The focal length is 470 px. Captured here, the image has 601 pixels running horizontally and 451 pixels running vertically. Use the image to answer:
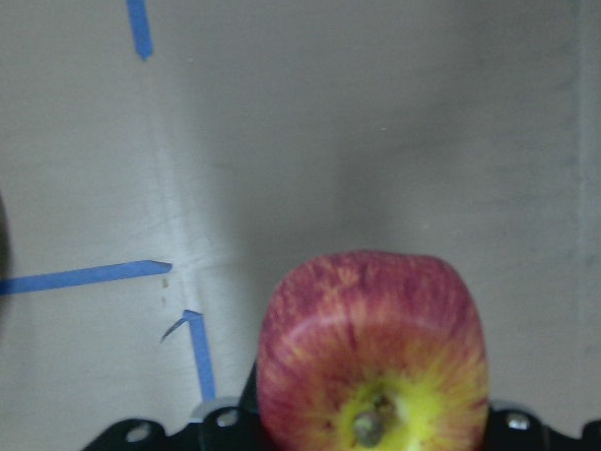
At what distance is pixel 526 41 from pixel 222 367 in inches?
10.29

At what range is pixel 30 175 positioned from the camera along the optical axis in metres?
0.279

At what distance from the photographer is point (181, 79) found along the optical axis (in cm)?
26.5

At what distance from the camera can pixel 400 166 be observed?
0.268 metres

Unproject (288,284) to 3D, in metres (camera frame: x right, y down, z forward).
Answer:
(-0.003, 0.017, 0.135)

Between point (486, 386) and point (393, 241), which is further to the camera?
point (393, 241)

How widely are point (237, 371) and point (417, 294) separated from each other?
20.7 cm

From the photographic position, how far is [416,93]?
259 mm

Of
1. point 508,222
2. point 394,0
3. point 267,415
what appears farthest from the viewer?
point 508,222

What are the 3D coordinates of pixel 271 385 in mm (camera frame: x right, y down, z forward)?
(-7, 40, 117)

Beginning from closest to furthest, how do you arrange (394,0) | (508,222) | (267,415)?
(267,415)
(394,0)
(508,222)

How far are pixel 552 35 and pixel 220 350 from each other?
0.875 feet

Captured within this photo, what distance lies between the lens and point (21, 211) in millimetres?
283

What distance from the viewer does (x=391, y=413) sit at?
0.116 m

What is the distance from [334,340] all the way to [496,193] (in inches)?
7.58

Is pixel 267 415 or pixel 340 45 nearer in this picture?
pixel 267 415

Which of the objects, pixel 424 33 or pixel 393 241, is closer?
pixel 424 33

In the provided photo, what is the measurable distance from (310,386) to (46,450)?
0.288m

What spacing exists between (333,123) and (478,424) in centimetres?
18.6

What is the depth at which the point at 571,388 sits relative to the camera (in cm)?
29.4

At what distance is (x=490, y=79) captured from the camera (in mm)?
257

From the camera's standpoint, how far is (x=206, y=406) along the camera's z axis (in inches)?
12.18

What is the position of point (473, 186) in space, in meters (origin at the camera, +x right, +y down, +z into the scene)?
(0.100, -0.023, 0.269)
